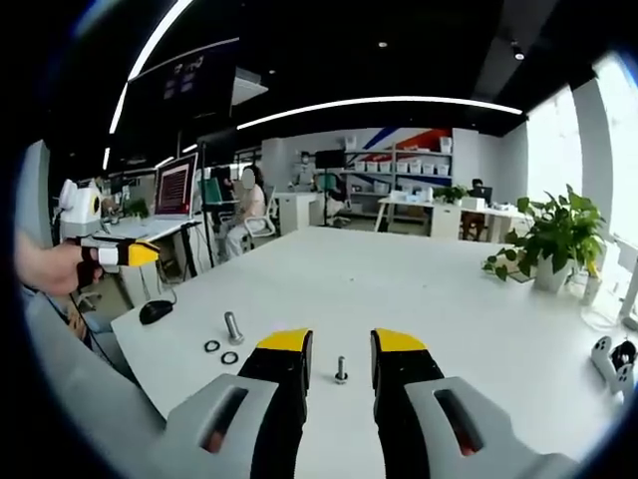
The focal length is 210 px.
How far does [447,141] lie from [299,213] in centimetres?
396.1

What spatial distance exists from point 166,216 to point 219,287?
42.7 centimetres

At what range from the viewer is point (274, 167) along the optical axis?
615.6 cm

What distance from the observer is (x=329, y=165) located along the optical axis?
13.066 feet

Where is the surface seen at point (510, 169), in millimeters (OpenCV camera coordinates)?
(3996, -1537, 3381)

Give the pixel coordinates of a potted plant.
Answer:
[556,244]

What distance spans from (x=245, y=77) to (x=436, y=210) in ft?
10.478

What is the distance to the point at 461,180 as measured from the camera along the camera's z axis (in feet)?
14.343

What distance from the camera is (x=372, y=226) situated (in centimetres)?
442.0

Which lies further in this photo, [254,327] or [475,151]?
[475,151]

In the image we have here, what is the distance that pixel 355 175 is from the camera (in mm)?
5559

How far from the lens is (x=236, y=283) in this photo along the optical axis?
0.555m

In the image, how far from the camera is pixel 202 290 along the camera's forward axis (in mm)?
496

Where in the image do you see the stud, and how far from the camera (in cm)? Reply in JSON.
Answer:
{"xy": [233, 327], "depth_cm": 32.1}

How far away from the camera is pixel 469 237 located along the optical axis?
3360mm

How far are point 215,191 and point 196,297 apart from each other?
1527mm

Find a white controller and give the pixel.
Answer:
(602, 355)

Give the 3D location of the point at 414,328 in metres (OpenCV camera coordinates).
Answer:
(0.158, 0.186, 0.375)

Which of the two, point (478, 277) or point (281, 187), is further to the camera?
point (281, 187)

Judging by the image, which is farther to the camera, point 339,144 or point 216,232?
point 339,144
